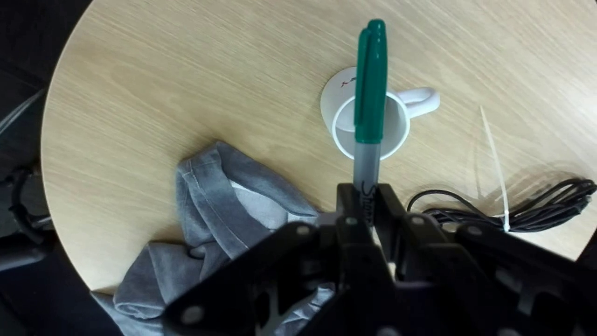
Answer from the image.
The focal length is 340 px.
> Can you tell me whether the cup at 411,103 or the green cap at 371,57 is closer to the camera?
green cap
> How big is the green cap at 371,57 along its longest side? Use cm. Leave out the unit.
5
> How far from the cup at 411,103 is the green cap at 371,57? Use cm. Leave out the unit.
27
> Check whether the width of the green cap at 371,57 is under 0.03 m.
yes
